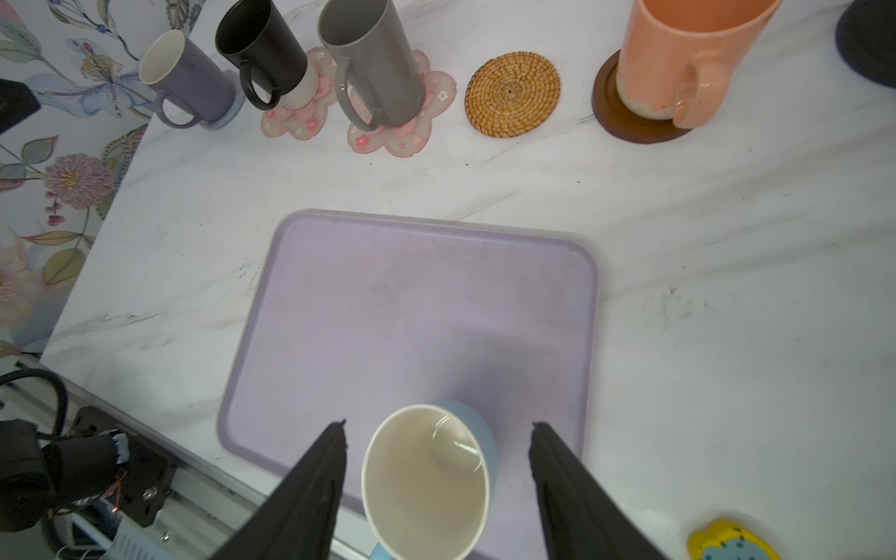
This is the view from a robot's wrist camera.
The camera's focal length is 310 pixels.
Image-space vertical direction needed to move the light blue mug at (402, 485) onto the brown disc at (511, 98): up or down?

Up

If the robot picked up the peach mug at (689, 39), would it need to carry it left or right to reach the light blue mug at (402, 485)?

Left

Is the measured width of the brown disc below 10 in?

Yes

Does the brown disc lie farther from the camera than the light blue mug at (402, 485), or closer to it?

Farther

The brown disc stays where it is. Does the peach mug at (689, 39) need to be moved left or right to reach it?

Left

compared to the brown disc, is the peach mug at (689, 39) closer to or farther from the camera?

Closer

Tell me whether the light blue mug at (402, 485) needs to go down or up in the image to reach the peach mug at (689, 39).

Up

